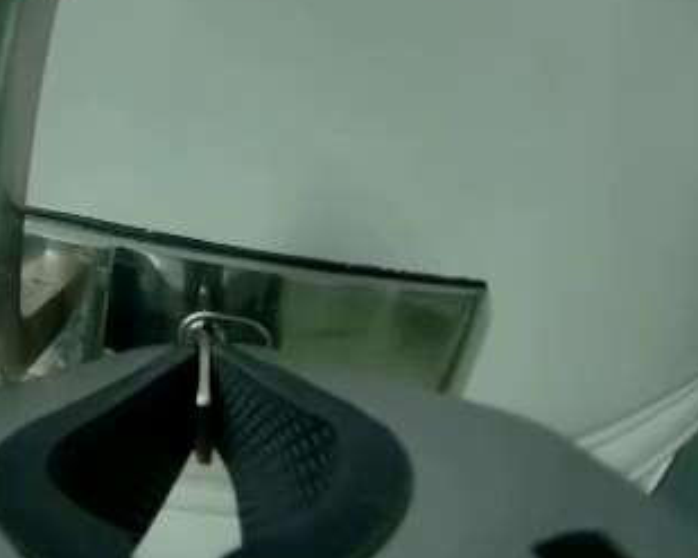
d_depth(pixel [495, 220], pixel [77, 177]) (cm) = 9
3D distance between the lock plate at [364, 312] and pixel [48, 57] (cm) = 17
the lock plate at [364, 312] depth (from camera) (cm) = 16
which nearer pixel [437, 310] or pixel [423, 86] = pixel [423, 86]
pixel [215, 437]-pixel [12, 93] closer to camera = pixel [12, 93]
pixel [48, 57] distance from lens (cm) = 8
